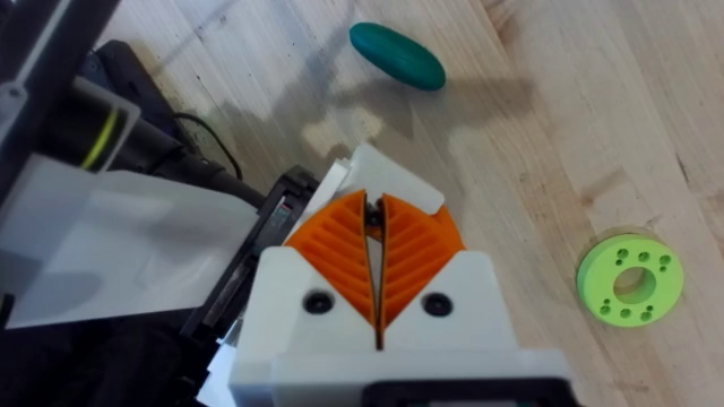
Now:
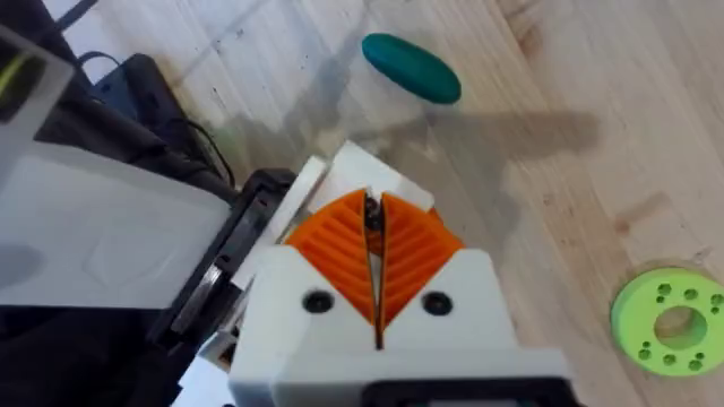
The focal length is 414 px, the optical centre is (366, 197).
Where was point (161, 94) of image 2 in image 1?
[142, 83]
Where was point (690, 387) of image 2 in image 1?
[640, 334]
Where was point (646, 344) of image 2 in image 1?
[606, 301]
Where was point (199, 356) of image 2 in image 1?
[226, 344]
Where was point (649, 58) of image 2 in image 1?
[612, 47]
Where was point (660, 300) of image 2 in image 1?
[618, 262]
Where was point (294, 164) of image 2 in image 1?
[284, 151]
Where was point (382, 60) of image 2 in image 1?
[371, 49]
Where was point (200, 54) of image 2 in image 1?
[182, 41]
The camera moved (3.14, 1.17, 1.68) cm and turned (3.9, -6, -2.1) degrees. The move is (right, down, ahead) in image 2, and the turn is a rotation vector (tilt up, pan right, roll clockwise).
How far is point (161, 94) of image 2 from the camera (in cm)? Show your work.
In image 1: (142, 83)
Lens distortion: small
With the camera's turn undone = (142, 83) rotated by (-3.9, 6, 2.1) degrees = (202, 111)
Disparity in x = 202 − 161 = 41 px
Pixels from centre = 202 − 366 = -164 px
Depth = (focal length × move right − pixels from centre × move ahead) / disparity = (414 × 3.14 − (-164) × 1.68) / 41 = (1299.96 − (-275.52)) / 41 = 1575.48 / 41 = 38.4 cm
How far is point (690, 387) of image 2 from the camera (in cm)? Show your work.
In image 1: (640, 334)
Lens distortion: small
With the camera's turn undone = (640, 334) rotated by (-3.9, 6, 2.1) degrees = (710, 391)
Disparity in x = 710 − 690 = 20 px
Pixels from centre = 710 − 366 = 344 px
Depth = (focal length × move right − pixels from centre × move ahead) / disparity = (414 × 3.14 − 344 × 1.68) / 20 = (1299.96 − 577.92) / 20 = 722.04 / 20 = 36.1 cm
